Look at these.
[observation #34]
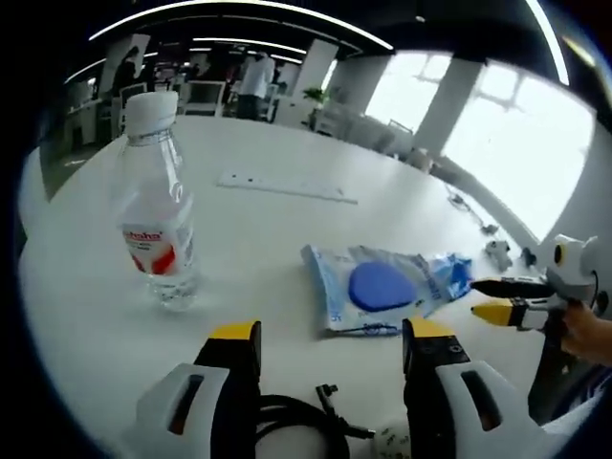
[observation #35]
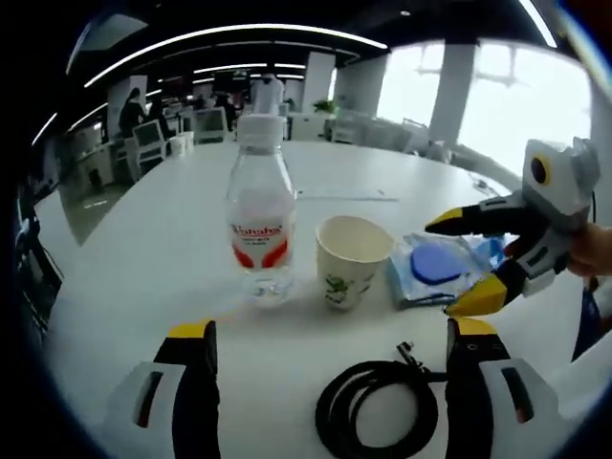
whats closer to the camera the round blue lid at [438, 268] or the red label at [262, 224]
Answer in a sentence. In the depth comparison of the round blue lid at [438, 268] and the red label at [262, 224], the closer one is the red label.
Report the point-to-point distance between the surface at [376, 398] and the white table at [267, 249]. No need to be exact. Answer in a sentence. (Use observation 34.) The straight-line distance between the surface at [376, 398] and the white table at [267, 249] is 215 mm.
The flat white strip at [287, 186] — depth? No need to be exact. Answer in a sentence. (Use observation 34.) The distance between the camera and the flat white strip at [287, 186] comes out to 387 mm.
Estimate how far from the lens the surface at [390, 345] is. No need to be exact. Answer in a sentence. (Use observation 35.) From where the picture was taken, the surface at [390, 345] is about 179 mm away.
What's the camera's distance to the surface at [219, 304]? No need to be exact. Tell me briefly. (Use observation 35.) The scene depth at the surface at [219, 304] is 190 mm.
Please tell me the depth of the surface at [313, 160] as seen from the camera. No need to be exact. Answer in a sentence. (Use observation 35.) The surface at [313, 160] appears at a camera distance of 634 mm.
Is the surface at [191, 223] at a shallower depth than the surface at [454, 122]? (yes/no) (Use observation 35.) yes
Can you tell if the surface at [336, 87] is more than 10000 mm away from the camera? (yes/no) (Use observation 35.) no
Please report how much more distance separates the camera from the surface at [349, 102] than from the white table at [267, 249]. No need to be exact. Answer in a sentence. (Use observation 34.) The depth offset of the surface at [349, 102] relative to the white table at [267, 249] is 3934 mm.
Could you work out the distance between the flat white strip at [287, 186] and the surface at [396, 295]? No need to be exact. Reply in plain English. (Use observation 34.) Straight-line distance, the flat white strip at [287, 186] to the surface at [396, 295]: 280 mm.
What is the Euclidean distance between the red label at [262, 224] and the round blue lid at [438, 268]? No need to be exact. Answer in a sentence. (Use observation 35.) Between the red label at [262, 224] and the round blue lid at [438, 268], the distance is 254 mm.
